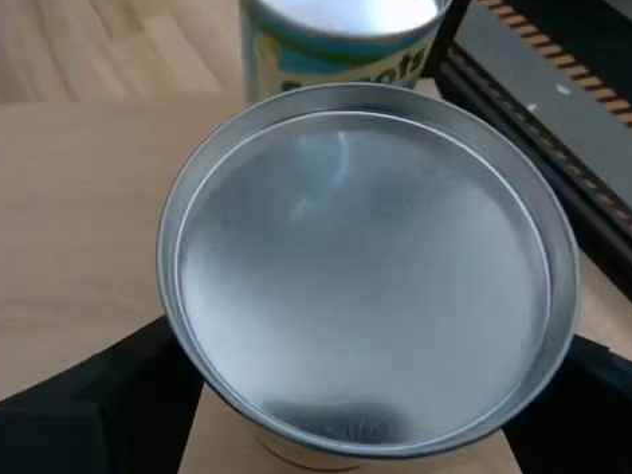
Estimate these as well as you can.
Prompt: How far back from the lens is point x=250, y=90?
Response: Its depth is about 16.1 centimeters.

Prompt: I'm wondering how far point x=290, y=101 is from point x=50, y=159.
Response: Around 16.3 centimeters, point to point.

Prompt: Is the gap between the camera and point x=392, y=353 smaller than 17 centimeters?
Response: Yes.

